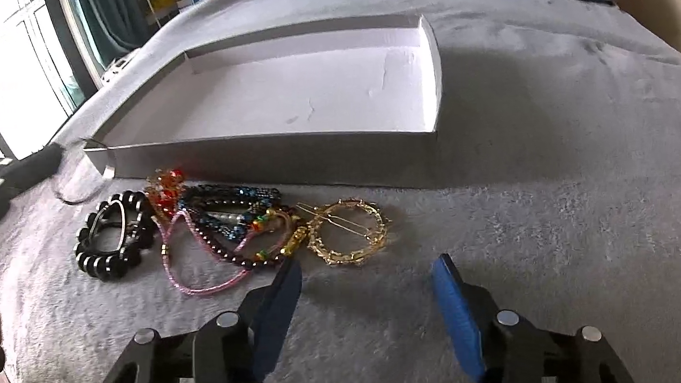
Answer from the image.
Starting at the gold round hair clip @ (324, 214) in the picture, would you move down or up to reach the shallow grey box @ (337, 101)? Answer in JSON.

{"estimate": "up"}

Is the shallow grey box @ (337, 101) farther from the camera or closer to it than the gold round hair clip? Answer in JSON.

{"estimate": "farther"}

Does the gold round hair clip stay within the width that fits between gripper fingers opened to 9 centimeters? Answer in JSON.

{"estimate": true}

